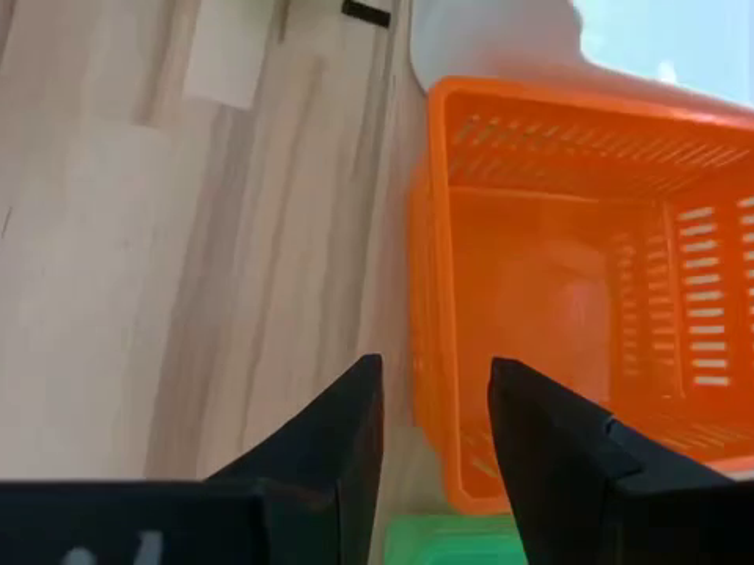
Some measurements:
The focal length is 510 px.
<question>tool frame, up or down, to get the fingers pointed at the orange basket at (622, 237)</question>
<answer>down</answer>
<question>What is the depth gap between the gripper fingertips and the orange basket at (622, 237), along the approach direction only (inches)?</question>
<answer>approx. 10.7 in</answer>
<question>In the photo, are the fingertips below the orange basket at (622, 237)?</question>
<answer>yes</answer>
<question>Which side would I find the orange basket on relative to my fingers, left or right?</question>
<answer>right</answer>
